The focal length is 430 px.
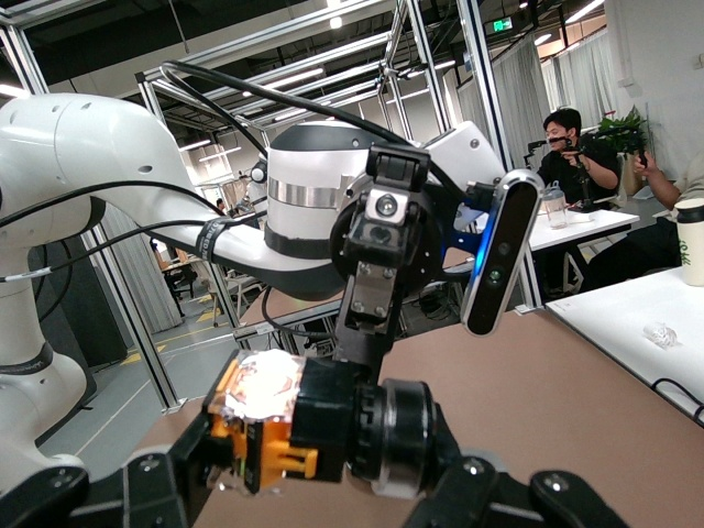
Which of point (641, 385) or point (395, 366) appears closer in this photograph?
point (641, 385)

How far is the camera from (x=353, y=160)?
292 mm

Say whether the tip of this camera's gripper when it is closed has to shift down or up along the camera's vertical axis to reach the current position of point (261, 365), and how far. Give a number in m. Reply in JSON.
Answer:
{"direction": "up", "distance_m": 0.028}

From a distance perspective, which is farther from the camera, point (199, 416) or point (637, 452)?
point (637, 452)

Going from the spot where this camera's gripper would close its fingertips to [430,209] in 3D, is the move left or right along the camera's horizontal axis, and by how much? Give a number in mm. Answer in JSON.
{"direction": "right", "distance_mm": 50}

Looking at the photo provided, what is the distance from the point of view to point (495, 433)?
79.4 cm

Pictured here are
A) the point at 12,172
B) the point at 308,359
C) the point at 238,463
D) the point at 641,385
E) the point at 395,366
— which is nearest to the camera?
the point at 238,463

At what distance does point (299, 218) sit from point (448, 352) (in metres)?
0.936

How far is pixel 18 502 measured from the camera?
0.318ft

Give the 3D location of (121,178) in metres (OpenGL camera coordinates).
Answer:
(-0.218, 0.082, -0.396)

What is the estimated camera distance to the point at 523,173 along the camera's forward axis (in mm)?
215

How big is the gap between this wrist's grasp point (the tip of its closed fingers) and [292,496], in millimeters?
734

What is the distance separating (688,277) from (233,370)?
135.1cm

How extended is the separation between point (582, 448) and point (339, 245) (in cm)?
69.6

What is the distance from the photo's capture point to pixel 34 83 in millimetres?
1164

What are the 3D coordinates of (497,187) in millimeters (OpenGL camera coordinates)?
(75, 41, -224)

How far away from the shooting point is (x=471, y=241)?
0.792ft

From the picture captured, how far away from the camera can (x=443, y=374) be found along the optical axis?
1053 mm

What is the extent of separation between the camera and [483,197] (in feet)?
0.754

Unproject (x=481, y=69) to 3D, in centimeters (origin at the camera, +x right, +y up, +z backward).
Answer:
(33.9, 52.6, -113.5)

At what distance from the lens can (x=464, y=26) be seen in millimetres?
1133

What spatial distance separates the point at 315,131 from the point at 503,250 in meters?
0.157

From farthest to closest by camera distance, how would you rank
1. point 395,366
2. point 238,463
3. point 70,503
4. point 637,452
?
point 395,366
point 637,452
point 238,463
point 70,503

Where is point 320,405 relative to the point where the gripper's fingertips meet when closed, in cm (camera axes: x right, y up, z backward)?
(0.1, 2.0, 4.3)

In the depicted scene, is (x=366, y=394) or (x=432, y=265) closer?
(x=366, y=394)

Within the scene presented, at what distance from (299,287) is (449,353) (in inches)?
34.76
